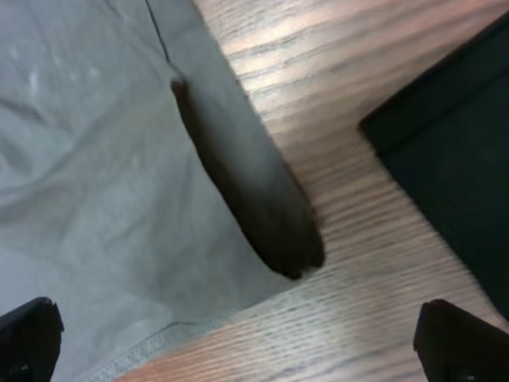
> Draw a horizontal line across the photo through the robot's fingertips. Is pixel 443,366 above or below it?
Below.
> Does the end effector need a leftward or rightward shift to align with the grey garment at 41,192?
Left.
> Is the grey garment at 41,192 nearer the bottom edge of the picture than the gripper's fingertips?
No.
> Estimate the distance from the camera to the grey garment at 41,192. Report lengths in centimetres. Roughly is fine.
20 centimetres.
